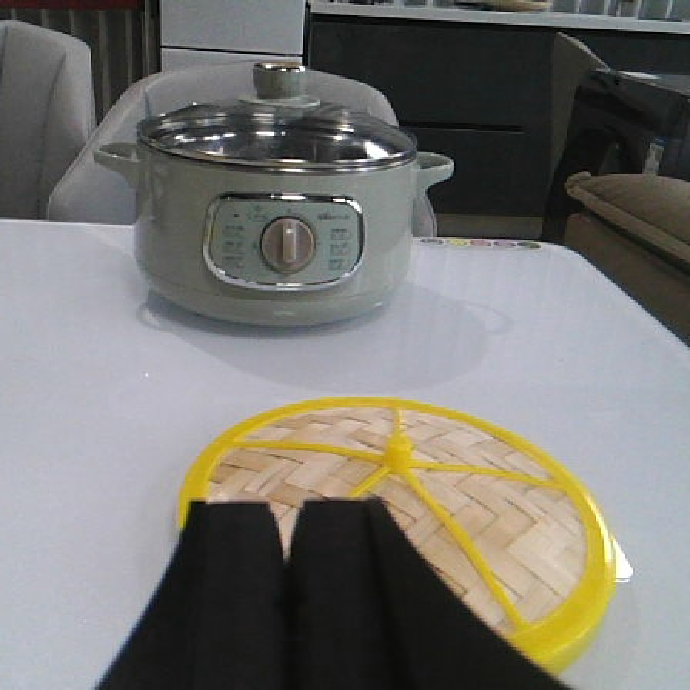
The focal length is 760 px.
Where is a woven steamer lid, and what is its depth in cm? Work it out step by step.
Location: (501, 519)
Edge pixels: (227, 431), (613, 583)
Apparent size = √((613 − 227)² + (583 − 431)²) = 415 px
Real size ≈ 21.6 cm
Depth = focal length × real size ÷ apparent size = 760 × 21.6 ÷ 415 = 39.6 cm
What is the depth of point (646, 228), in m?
1.43
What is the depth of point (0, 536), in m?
0.39
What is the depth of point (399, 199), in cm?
60.6
